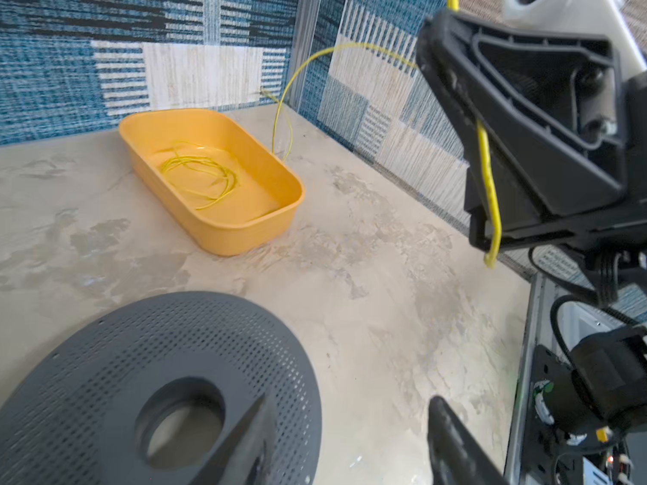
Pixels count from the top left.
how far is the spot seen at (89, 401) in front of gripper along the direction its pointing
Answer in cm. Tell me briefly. About 6.8cm along the axis.
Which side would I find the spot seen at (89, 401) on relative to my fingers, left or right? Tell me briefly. Hmm, left.
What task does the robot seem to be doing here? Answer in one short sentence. It seems to be handling a thin yellow cord, perhaps putting it into or taking it out of a container.
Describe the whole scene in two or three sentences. A pale, mottled tabletop holds a yellow-orange tray with a loosely coiled yellow cord and a dark grey perforated disc with a round hole in its middle. Black robot parts and cables are on the right, with a yellow cord running past them, and two dark gripper fingers show at the bottom edge. Blue and cream patterned panels stand behind the table.
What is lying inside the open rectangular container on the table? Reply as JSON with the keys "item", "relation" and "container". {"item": "coiled yellow cord", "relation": "in", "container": "yellow-orange tray"}
